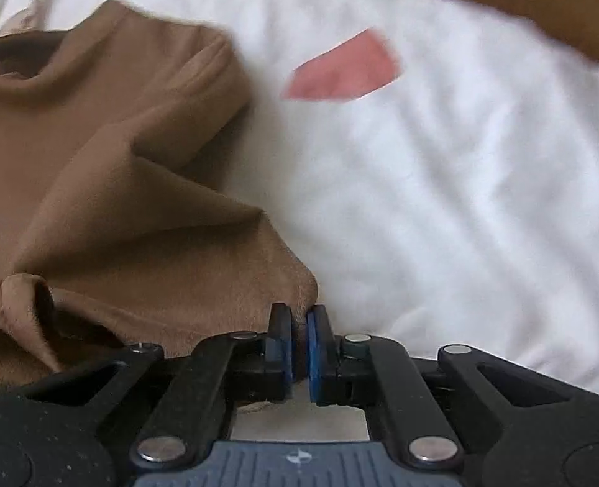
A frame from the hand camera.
nearer the camera, point (368, 149) or point (207, 302): point (207, 302)
viewer distance to point (108, 192): 15.9 centimeters
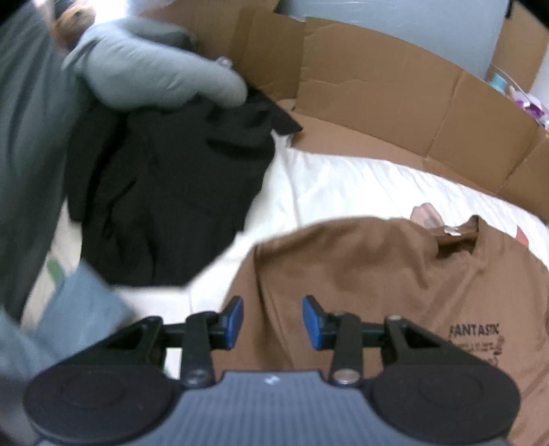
nearer the camera, point (479, 197) or point (166, 218): point (166, 218)
viewer distance to point (454, 77): 29.3 centimeters
